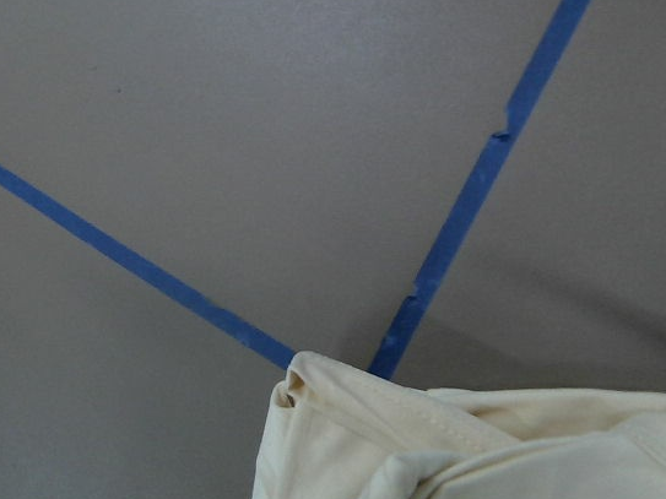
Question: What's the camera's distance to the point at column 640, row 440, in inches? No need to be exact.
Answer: 7 in.

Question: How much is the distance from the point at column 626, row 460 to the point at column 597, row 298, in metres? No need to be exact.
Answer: 0.06 m.

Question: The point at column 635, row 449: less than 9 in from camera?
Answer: Yes.

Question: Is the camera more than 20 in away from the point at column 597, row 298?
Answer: No.

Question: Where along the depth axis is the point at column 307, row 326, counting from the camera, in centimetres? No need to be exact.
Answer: 25 cm.

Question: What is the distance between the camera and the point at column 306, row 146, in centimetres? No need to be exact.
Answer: 25 cm.

